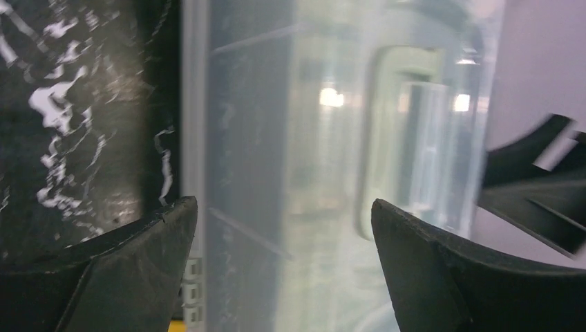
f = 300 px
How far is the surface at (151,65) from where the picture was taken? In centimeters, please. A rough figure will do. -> 28cm
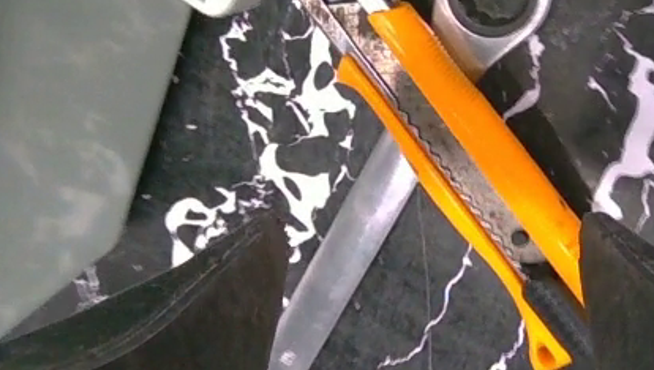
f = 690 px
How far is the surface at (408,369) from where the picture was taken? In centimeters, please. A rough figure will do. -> 25cm
